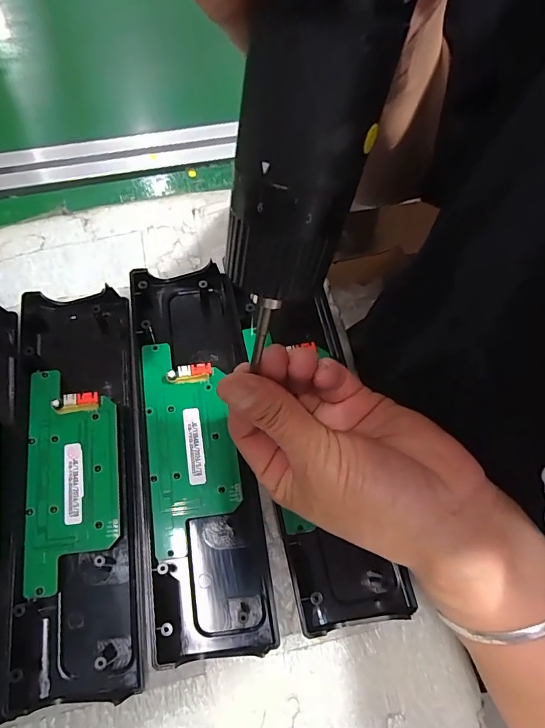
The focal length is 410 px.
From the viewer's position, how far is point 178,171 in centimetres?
37.3

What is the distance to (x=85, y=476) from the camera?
22.8 centimetres

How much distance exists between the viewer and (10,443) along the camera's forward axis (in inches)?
9.15

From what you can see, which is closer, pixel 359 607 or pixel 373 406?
pixel 373 406

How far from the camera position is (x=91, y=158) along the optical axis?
37.2cm

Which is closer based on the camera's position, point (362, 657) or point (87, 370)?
point (362, 657)

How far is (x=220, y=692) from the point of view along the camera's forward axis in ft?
0.62

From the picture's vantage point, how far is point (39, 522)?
211 millimetres

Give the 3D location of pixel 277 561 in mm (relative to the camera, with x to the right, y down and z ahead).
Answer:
(2, 121, 228)

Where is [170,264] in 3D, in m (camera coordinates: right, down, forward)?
(-0.079, -0.068, 0.320)

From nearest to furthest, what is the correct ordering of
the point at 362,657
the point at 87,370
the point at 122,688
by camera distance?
the point at 122,688 → the point at 362,657 → the point at 87,370

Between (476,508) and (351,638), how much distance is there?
0.383 ft

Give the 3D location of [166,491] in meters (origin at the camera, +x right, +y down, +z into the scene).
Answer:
(-0.064, 0.079, 0.228)

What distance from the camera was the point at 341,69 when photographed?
10.2 cm

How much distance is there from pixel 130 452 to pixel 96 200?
0.723 feet

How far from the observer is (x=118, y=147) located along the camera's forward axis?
381mm

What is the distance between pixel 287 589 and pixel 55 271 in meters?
0.28

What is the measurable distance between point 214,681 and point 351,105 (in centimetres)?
24.9

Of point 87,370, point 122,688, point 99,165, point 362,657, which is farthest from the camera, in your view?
point 99,165

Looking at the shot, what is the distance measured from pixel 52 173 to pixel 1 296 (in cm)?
12.7

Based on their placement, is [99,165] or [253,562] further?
[99,165]

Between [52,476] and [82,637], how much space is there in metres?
0.09

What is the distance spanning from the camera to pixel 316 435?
6.38 inches
